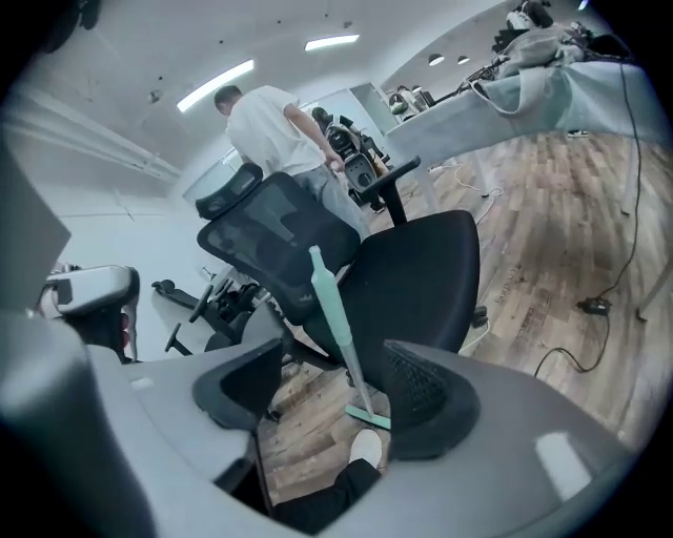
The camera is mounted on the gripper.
range the black office chair at (411, 274) to the surface at (191, 205): 140.7 inches.
the surface at (223, 318) z distance from camera: 48.0 inches.
the surface at (431, 274) → the surface at (419, 281) length: 1.3 inches.
the black office chair at (411, 274) compared to the surface at (191, 205), nearer: The black office chair at (411, 274).
